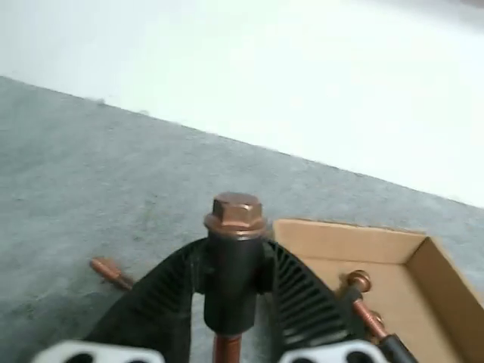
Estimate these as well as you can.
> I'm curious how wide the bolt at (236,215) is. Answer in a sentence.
Measured across, the bolt at (236,215) comes to 0.7 in.
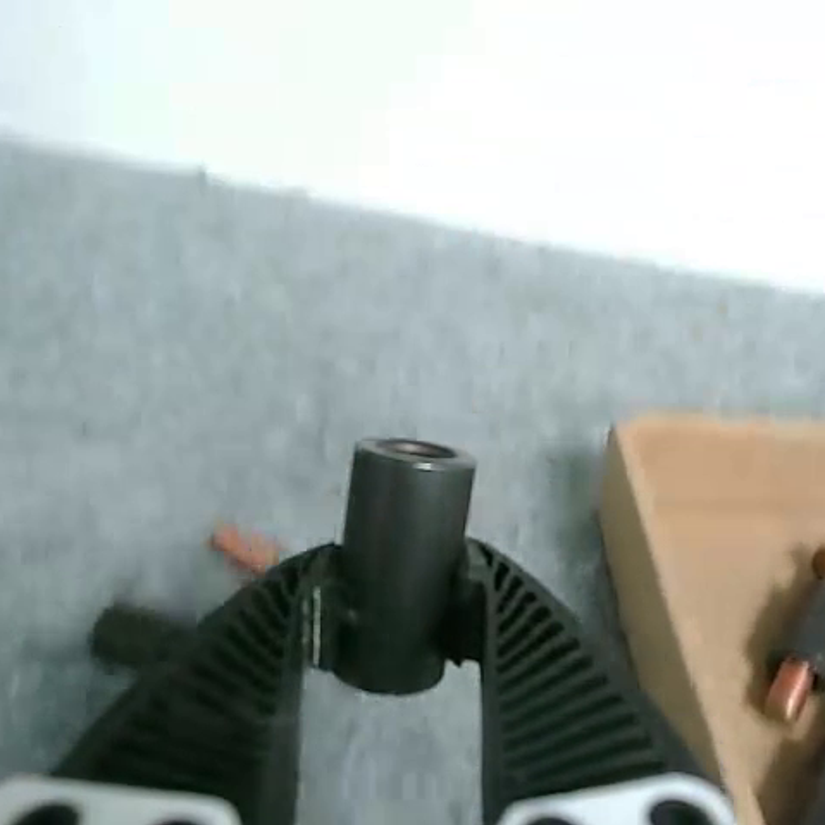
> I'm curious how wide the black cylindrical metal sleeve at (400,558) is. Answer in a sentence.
Measured across, the black cylindrical metal sleeve at (400,558) comes to 0.7 in.
